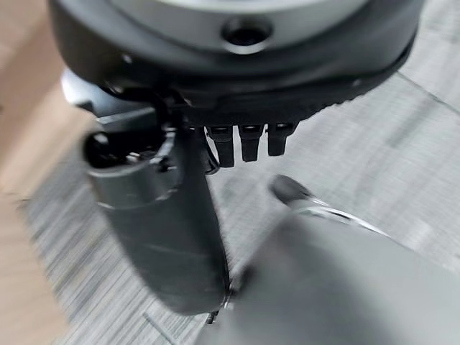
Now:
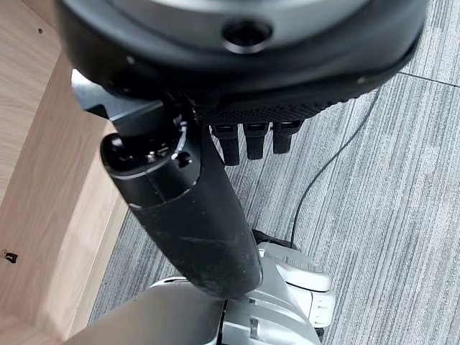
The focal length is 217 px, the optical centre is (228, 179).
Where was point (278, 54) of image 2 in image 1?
on the gripper
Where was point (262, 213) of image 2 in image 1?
hidden
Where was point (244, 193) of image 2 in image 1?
hidden
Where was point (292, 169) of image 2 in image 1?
hidden
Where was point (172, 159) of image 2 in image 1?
moved
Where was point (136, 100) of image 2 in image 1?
on the gripper
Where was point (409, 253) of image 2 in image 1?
hidden
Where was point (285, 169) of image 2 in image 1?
hidden
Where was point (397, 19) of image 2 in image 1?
on the gripper
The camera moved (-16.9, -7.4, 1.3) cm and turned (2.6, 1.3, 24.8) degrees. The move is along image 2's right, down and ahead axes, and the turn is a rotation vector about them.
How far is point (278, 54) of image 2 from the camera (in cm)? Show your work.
Same point in image 1: it moves with the camera, so can't triangulate
Depth ≈ 4.7 cm
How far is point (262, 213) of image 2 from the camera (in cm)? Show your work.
Same point in image 1: hidden, so can't triangulate
Depth ≈ 59.4 cm
